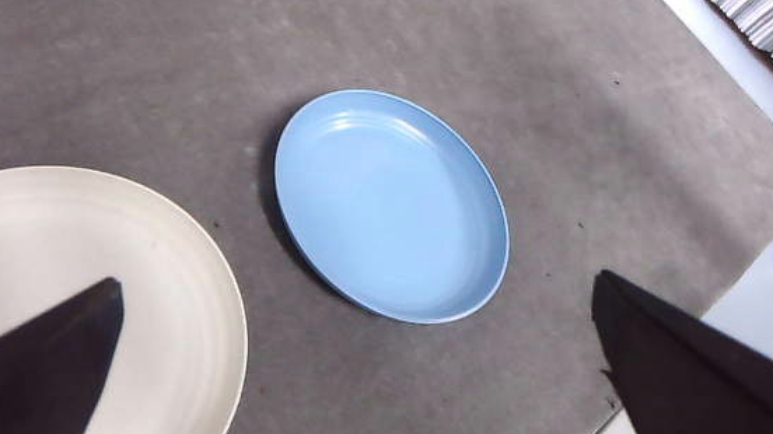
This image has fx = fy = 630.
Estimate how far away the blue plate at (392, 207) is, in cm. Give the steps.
Real span ≈ 19.7 cm
Opposite edges: (296, 113), (485, 301)
Apparent span = √((485 - 296)² + (301 - 113)²) = 267 px
Distance from the camera = focal length · real span / apparent span = 630 · 19.7 / 267 = 46.5 cm
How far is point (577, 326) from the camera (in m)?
0.525
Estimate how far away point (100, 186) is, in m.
0.387
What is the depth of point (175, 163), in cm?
44.2
